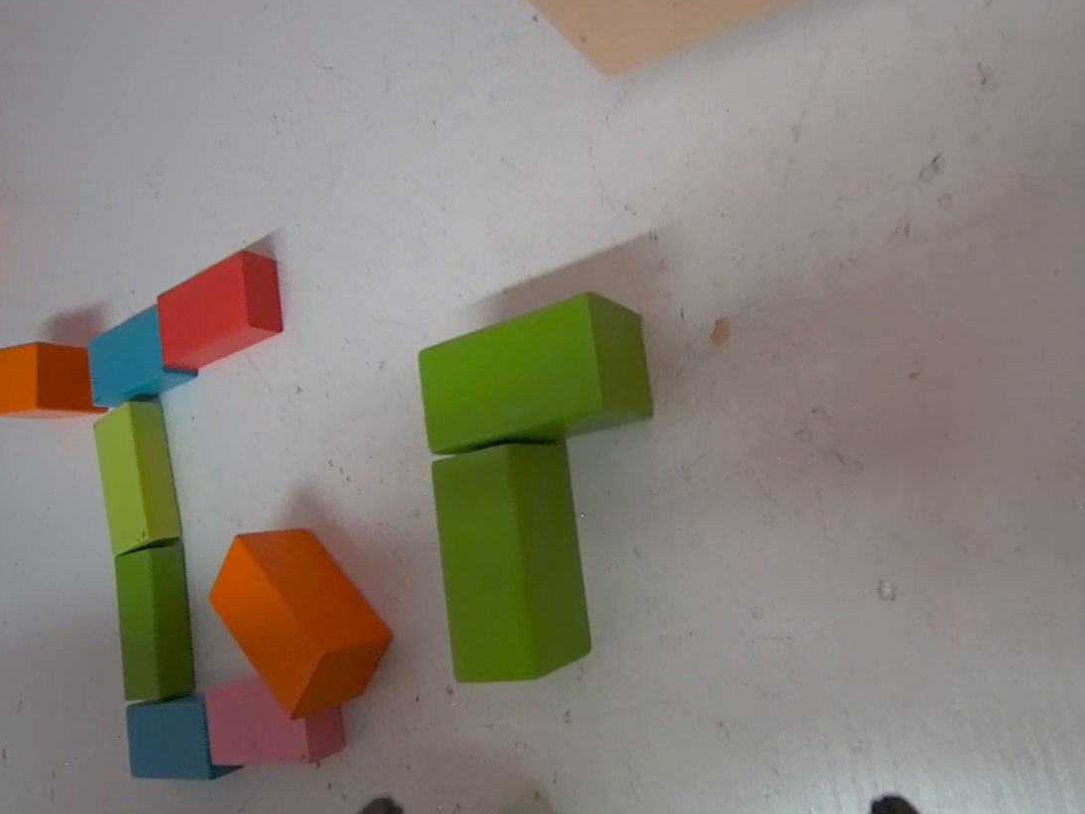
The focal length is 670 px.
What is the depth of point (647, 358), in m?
0.197
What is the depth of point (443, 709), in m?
0.232
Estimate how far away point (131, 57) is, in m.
0.329
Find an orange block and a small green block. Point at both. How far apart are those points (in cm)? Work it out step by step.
Orange block: pixel (301, 619), depth ≈ 22.6 cm
Small green block: pixel (130, 433), depth ≈ 29.9 cm
Gap across the image ≈ 12.9 cm
Depth gap = 29.9 − 22.6 = 7.3 cm
Distance = √(gap across the image² + depth gap²) = √(12.9² + 7.3²) = 14.8 cm
